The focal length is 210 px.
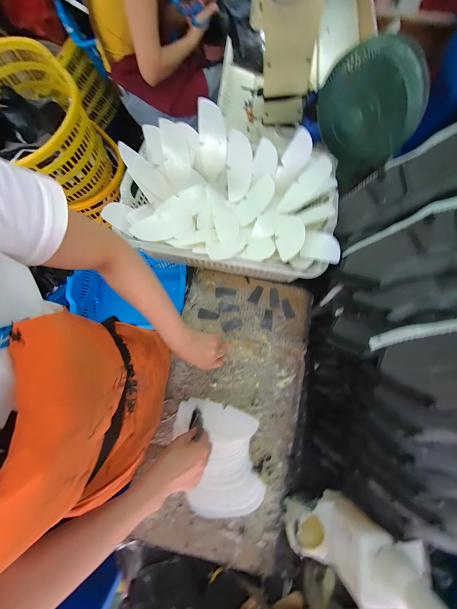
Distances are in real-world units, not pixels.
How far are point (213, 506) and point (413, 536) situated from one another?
1.163ft

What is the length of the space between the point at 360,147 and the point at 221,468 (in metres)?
0.837

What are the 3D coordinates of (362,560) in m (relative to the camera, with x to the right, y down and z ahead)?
(0.227, 0.435, 0.365)

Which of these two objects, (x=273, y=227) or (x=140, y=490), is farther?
(x=273, y=227)

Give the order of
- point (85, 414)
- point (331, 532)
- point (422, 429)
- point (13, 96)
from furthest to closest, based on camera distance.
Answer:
point (13, 96)
point (331, 532)
point (422, 429)
point (85, 414)

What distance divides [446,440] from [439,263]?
251 mm

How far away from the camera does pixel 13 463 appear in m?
0.134

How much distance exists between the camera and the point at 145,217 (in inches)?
21.06

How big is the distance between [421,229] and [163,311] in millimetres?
457

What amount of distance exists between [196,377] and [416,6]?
202.1cm

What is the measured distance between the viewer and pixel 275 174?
583 millimetres

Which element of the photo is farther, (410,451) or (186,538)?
(186,538)

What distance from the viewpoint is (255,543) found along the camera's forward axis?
1.455 feet

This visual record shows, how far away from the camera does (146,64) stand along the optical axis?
33.07 inches

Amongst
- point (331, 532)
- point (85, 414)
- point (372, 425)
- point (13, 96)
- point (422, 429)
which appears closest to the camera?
point (85, 414)

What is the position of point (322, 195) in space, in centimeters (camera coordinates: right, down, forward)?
(22.8, -26.5, 52.1)

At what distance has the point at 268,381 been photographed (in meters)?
0.528

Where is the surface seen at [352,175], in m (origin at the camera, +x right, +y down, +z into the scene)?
(0.352, -0.366, 0.609)

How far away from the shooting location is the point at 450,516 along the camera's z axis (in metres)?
0.284

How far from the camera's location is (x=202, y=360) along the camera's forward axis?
0.456m

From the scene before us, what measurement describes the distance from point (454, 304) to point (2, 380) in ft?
1.663

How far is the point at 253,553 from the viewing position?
0.440 m
